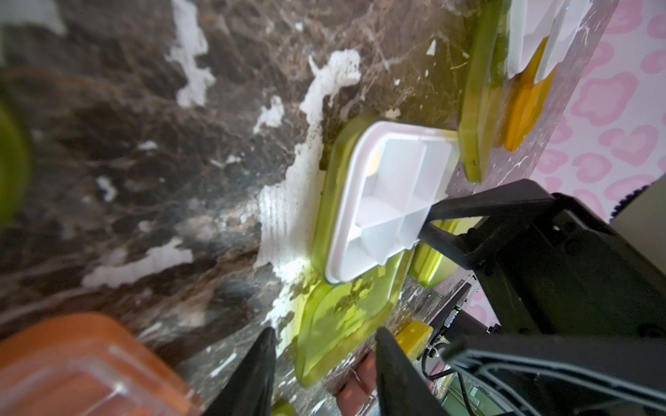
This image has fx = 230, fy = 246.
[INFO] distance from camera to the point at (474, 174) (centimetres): 13.2
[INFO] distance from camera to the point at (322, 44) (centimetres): 7.2
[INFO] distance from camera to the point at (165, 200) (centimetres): 6.0
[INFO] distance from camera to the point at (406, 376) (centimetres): 6.8
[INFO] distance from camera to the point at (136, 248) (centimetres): 6.0
